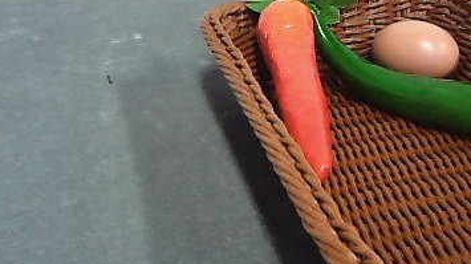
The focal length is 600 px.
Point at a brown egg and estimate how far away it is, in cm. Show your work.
Location: (414, 47)
Opposite edges: (374, 40), (459, 54)
Size in pixels = √((459 − 374)² + (54 − 40)²) = 86 px
Real size ≈ 5.9 cm
Distance = focal length × real size / size in pixels = 600 × 5.9 / 86 = 41.2 cm
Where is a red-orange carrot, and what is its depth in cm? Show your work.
Location: (297, 77)
Opposite edges: (274, 95), (321, 86)
Size in pixels = √((321 − 274)² + (95 − 86)²) = 48 px
Real size ≈ 2.9 cm
Distance = focal length × real size / size in pixels = 600 × 2.9 / 48 = 36.2 cm
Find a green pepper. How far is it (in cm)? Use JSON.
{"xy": [427, 98], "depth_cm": 37.2}
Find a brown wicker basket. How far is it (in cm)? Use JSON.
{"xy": [454, 263], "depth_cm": 28.8}
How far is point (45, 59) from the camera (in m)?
0.53
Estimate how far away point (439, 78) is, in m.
0.42
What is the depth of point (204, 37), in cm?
39.1
